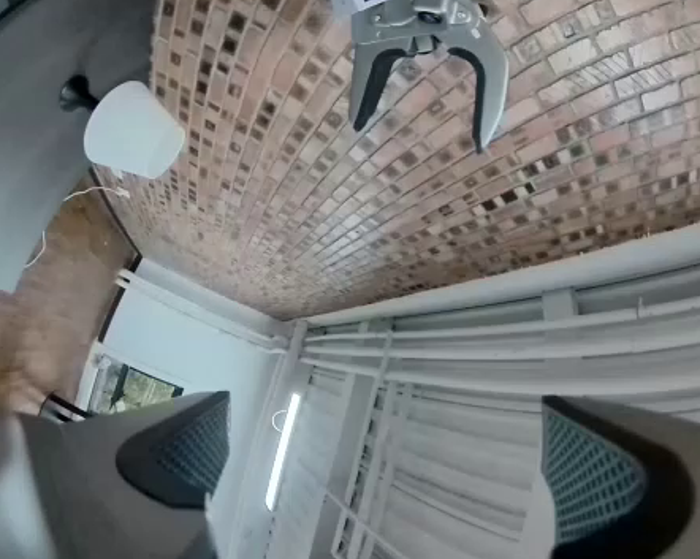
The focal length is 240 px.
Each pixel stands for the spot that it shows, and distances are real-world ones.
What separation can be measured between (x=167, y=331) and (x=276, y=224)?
2868 millimetres

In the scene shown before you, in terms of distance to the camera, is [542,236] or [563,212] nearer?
[563,212]

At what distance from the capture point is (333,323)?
111.09 inches

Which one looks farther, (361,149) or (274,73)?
(361,149)

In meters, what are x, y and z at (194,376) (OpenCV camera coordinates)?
(-2.195, 1.312, 2.930)

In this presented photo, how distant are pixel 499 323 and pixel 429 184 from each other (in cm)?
123.7

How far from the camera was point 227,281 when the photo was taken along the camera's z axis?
2565 mm

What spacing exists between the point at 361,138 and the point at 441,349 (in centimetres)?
112.9

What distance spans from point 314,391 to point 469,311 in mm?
2426

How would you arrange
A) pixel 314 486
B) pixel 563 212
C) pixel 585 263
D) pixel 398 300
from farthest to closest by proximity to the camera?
1. pixel 314 486
2. pixel 398 300
3. pixel 585 263
4. pixel 563 212

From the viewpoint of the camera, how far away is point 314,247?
133.1 cm

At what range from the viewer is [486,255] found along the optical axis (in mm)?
932

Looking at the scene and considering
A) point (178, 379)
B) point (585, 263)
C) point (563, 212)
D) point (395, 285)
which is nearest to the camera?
point (563, 212)

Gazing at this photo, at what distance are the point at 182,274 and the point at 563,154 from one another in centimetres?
389.9

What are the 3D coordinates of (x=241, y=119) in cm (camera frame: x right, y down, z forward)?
(-37.2, -52.9, 69.0)

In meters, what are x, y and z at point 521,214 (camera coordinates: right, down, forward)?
(0.583, -0.229, 0.679)

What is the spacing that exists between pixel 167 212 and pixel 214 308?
2.138 m

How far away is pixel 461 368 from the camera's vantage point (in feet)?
4.802

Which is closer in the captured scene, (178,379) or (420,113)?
(420,113)

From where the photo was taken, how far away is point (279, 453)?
193.2cm

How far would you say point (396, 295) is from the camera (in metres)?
1.586

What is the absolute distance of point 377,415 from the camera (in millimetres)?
1961

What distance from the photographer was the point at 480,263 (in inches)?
39.30
